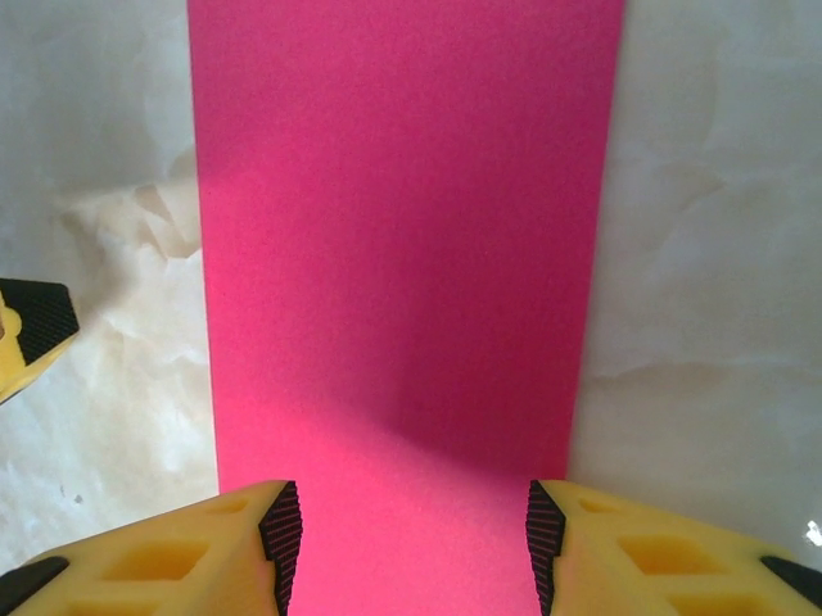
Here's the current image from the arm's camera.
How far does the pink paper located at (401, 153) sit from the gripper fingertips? 2.7 in
